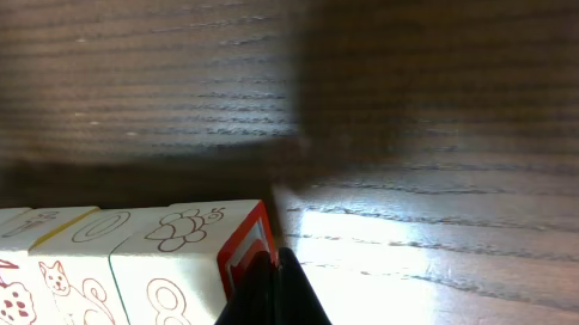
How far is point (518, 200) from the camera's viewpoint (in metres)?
0.101

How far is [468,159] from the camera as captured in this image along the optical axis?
10.0cm

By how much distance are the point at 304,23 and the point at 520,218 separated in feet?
0.242

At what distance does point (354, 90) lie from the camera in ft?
0.327

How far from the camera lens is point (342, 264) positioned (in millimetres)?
119

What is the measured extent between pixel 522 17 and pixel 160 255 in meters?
0.097

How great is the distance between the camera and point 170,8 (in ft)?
0.333

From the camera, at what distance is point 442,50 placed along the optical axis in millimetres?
92

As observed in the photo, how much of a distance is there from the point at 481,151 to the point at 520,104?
1.4 centimetres

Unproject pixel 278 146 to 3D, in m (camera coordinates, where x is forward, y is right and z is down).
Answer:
(0.109, -0.003, -0.005)

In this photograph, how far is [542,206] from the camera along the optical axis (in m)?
0.101

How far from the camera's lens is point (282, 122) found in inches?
4.20

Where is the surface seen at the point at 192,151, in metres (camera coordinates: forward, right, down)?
(0.116, -0.030, -0.003)

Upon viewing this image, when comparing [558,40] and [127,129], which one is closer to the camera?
[558,40]

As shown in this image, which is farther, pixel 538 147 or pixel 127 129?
pixel 127 129

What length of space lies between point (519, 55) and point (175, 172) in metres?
0.097

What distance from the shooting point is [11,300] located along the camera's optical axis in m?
0.108

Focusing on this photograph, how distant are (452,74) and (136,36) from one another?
0.085 metres

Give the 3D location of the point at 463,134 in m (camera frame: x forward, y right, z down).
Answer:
(0.098, 0.043, -0.007)

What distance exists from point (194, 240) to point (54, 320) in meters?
0.052
